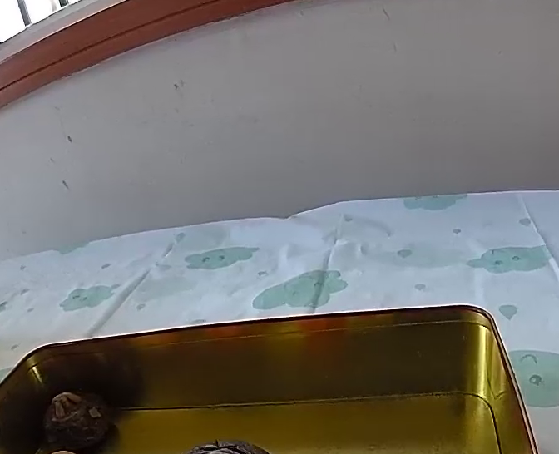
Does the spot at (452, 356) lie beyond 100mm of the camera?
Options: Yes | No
Yes
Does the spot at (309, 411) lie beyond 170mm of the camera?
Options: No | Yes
Yes
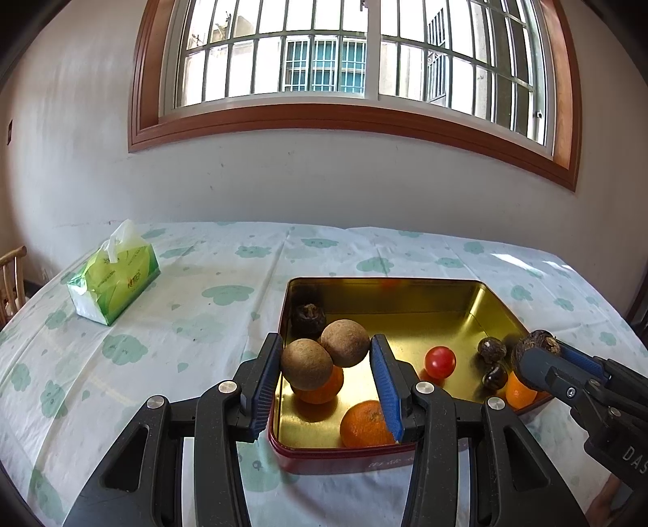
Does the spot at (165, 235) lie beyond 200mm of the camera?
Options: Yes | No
Yes
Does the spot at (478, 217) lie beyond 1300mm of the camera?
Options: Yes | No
No
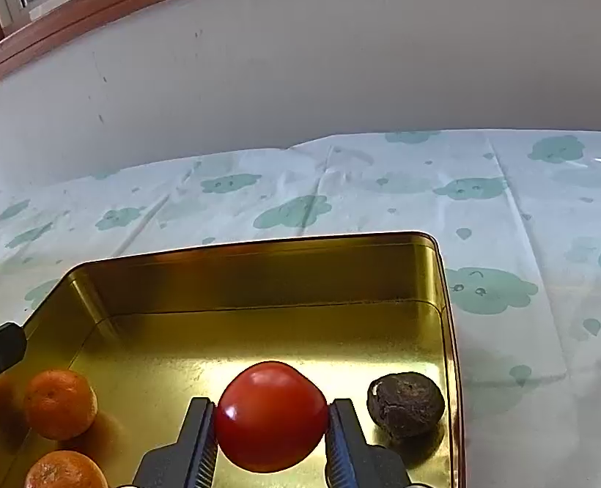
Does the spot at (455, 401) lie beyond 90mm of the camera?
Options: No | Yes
Yes
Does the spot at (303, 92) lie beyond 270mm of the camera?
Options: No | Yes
Yes
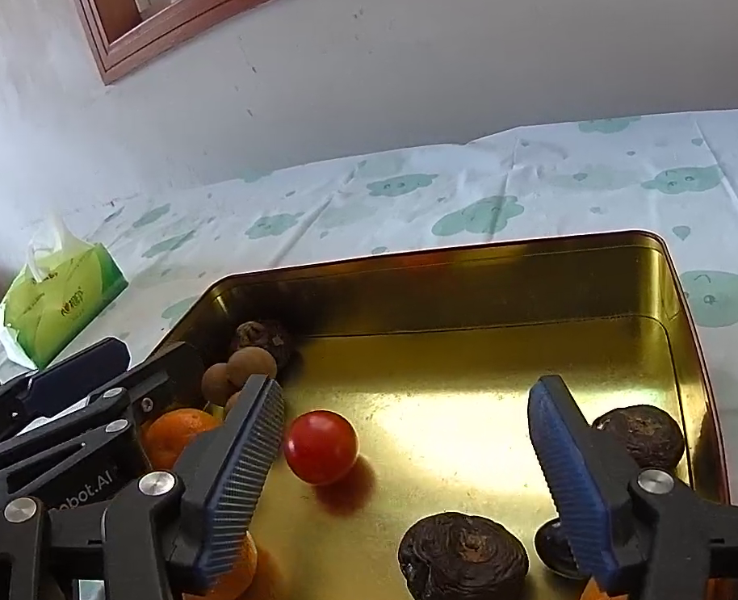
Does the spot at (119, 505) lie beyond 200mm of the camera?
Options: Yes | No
No
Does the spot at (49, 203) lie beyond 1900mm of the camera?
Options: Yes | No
No
